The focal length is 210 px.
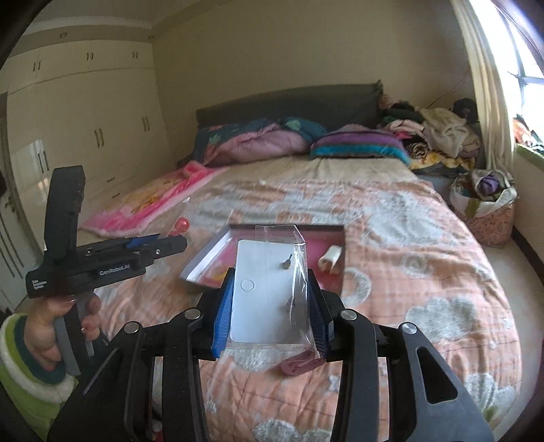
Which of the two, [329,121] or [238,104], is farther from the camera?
[238,104]

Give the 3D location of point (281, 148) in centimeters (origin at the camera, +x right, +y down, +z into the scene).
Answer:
(7.8, -52.6, 140.4)

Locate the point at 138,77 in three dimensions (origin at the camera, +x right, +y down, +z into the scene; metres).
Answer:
(-1.850, -2.050, 1.944)

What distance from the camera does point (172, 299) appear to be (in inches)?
14.54

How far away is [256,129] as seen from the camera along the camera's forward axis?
4.791 feet

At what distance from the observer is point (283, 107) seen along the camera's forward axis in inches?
76.98

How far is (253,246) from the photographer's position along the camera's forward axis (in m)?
0.121

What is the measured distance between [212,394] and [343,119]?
2.175 metres

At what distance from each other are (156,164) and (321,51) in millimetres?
2575

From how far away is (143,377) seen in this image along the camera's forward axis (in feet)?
0.147

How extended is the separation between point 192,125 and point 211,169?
154.7cm

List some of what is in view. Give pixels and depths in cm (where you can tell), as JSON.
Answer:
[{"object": "pink strip", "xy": [299, 366], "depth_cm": 22.7}, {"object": "white earring card", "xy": [264, 296], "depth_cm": 10.1}, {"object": "small white roll", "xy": [330, 260], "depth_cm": 34.1}, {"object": "basket", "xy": [486, 211]}]

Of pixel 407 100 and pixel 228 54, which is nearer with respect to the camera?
pixel 407 100

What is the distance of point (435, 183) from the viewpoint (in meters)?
1.217

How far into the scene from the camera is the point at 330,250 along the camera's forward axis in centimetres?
37.9

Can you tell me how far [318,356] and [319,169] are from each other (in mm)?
955

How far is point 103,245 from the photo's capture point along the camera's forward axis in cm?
18.0
